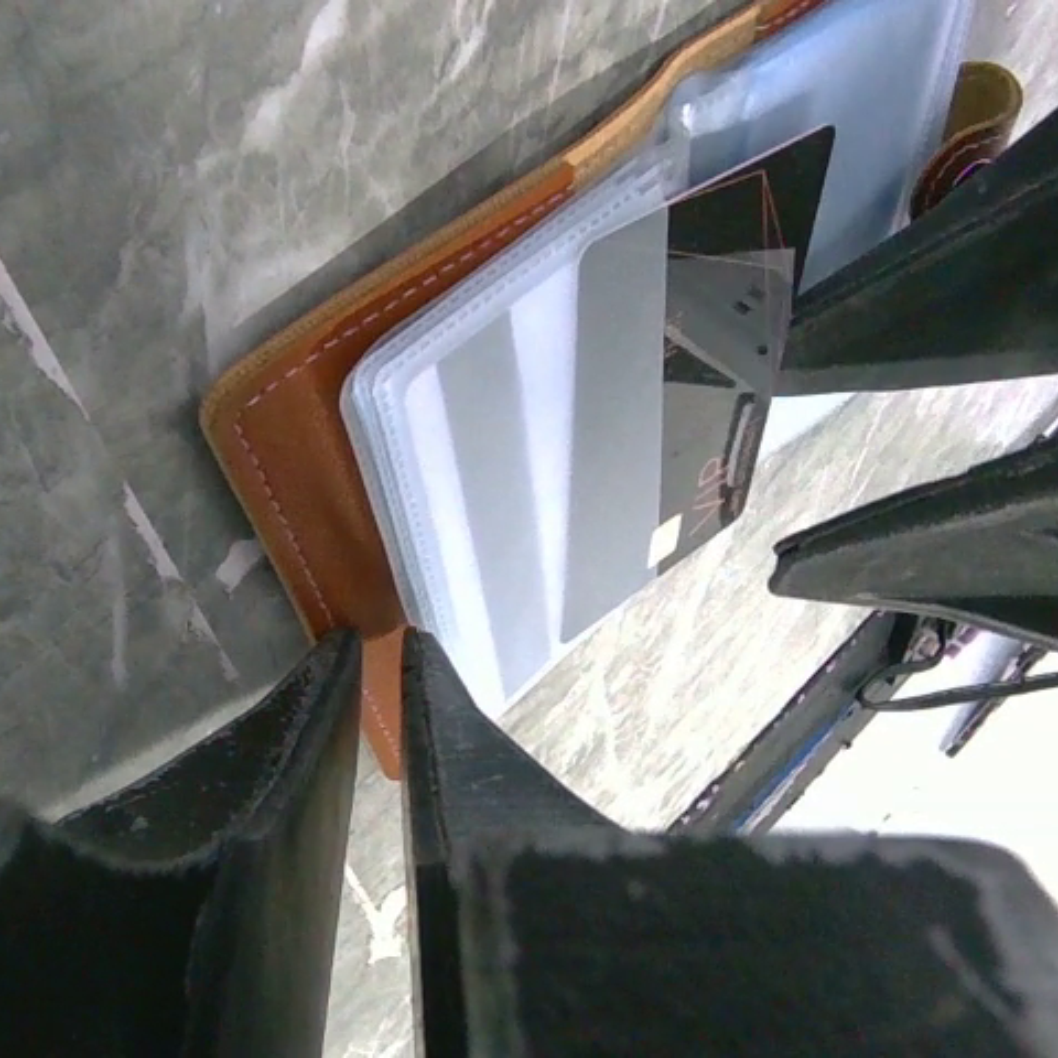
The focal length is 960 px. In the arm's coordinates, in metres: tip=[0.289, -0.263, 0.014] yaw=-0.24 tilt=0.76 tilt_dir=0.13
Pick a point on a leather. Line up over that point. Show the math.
Leather: pixel (270, 406)
Where the gripper would land: (348, 624)
Offset right in the picture ≈ -0.016 m
Offset up in the picture ≈ 0.048 m
Picture right, in the arm's axes = (cos(yaw), sin(yaw)) = (cos(-0.24), sin(-0.24)) = (0.971, -0.238)
Picture up, in the arm's axes = (-sin(yaw), cos(yaw)) = (0.238, 0.971)
Move = offset right * picture right + offset up * picture up = -0.016 * (0.971, -0.238) + 0.048 * (0.238, 0.971) = (-0.004, 0.050) m
Target = tip + move = (0.289, -0.263) + (-0.004, 0.050) = (0.285, -0.213) m
Distance to move = sqrt((-0.004)^2 + 0.050^2) = 0.050 m
Lined up before the move (within 0.02 m)? 0.050 >= 0.02, so no
